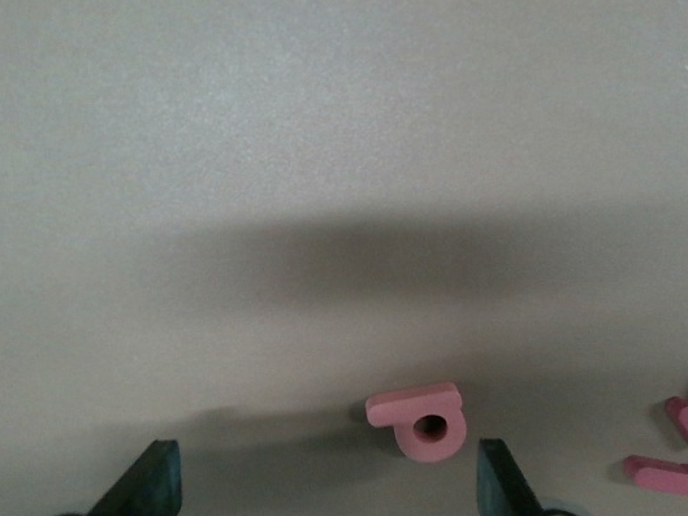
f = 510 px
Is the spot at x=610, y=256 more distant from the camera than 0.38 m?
No
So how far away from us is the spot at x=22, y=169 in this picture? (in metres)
0.161 m
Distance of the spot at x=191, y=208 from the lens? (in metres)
0.164 m
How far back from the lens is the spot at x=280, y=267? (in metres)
0.167 m
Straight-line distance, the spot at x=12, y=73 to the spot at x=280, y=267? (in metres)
0.100 m
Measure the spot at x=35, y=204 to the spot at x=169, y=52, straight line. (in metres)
0.065 m
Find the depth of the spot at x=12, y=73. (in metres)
0.156 m
